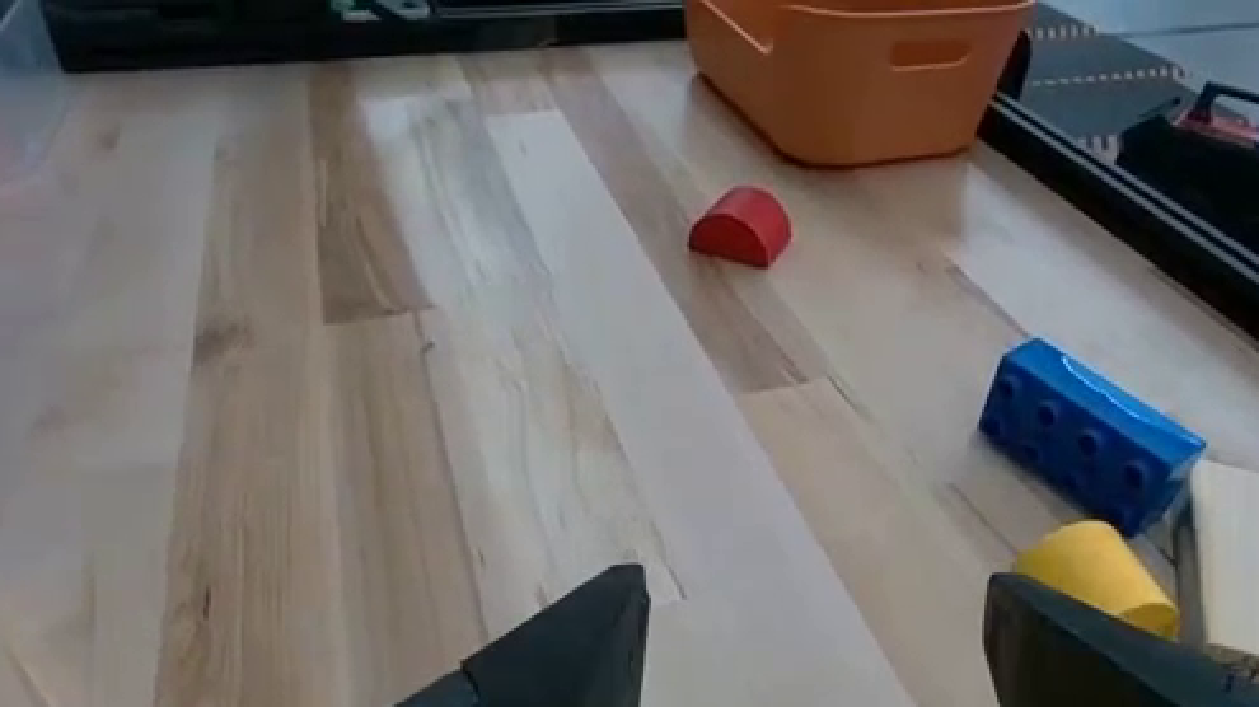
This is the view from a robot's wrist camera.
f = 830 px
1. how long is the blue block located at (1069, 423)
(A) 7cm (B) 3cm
A
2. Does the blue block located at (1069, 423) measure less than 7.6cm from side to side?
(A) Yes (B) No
A
